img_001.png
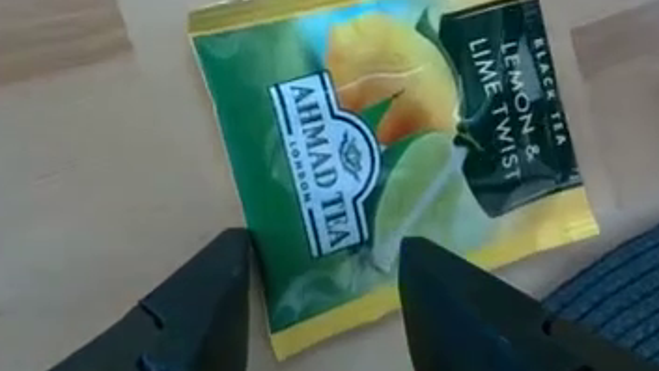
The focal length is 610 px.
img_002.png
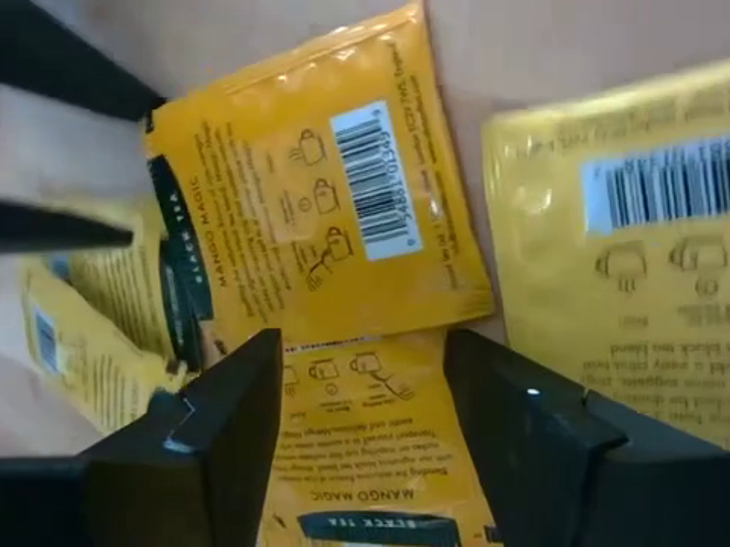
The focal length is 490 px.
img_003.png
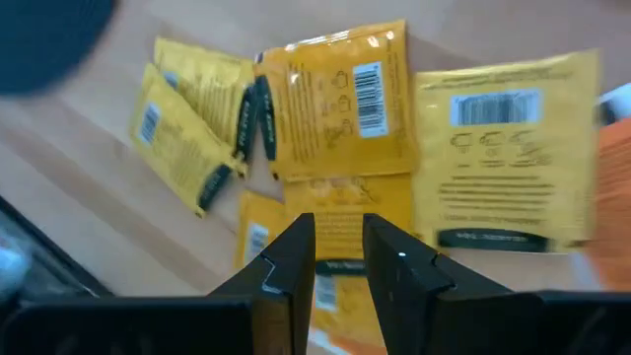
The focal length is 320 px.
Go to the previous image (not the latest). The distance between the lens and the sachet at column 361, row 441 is 12.1 centimeters.
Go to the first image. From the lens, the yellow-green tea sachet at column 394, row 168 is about 11.9 centimeters away.
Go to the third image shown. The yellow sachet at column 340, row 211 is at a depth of 15.9 centimeters.
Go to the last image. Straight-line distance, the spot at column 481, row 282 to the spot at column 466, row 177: 8.1 centimeters.
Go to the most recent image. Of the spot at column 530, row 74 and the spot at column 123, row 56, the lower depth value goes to the spot at column 530, row 74.
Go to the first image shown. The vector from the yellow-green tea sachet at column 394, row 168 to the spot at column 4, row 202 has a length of 7.0 centimeters.
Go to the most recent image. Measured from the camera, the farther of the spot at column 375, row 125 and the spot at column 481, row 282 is the spot at column 375, row 125.
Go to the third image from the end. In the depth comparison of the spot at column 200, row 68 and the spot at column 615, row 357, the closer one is the spot at column 615, row 357.
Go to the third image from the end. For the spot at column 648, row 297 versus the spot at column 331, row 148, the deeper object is the spot at column 648, row 297.
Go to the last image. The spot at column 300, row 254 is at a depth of 7.4 centimeters.
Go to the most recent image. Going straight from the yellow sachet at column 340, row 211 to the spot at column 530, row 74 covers 9.6 centimeters.
